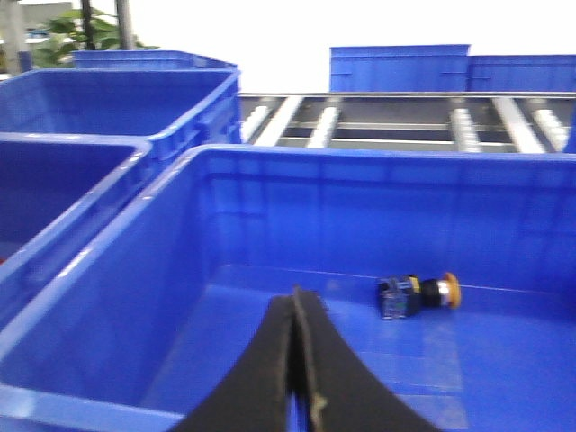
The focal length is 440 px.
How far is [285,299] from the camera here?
0.364 feet

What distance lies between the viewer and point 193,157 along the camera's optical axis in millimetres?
452

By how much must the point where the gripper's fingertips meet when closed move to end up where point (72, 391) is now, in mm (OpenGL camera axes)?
(-146, -90, -177)

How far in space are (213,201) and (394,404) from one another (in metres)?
0.437

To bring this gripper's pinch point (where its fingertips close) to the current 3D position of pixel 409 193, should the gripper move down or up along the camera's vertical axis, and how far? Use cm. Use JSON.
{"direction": "up", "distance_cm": 4.5}

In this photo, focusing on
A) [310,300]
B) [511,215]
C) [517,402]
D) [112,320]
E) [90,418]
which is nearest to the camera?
[310,300]

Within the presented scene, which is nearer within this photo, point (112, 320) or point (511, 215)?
point (112, 320)

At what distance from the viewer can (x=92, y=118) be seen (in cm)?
84.0

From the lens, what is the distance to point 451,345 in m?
0.415

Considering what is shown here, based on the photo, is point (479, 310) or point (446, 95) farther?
point (446, 95)

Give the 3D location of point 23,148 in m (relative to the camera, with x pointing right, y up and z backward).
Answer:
(-0.306, 0.067, -0.508)

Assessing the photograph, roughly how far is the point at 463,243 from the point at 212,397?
42.4cm

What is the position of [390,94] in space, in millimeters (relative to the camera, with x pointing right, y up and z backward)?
(229, 262, -1030)

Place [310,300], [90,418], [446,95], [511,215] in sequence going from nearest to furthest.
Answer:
[310,300]
[90,418]
[511,215]
[446,95]

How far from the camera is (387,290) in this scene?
44.1cm

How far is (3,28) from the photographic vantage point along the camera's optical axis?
1.413 metres

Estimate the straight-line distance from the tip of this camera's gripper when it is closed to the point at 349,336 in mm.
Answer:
333

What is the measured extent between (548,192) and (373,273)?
19.0 cm

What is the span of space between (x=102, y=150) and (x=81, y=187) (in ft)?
0.216

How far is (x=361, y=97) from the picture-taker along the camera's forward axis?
1.024 meters

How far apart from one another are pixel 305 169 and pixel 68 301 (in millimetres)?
246

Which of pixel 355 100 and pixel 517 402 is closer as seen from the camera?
pixel 517 402

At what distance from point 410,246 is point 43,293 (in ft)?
1.112

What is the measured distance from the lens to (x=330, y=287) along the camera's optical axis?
491 mm

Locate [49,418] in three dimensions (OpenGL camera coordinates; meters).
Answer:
(-0.116, -0.101, -0.212)

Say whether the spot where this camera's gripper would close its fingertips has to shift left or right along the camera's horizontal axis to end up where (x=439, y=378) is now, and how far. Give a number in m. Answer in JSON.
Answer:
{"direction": "right", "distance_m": 0.127}

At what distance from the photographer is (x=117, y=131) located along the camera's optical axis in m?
0.844
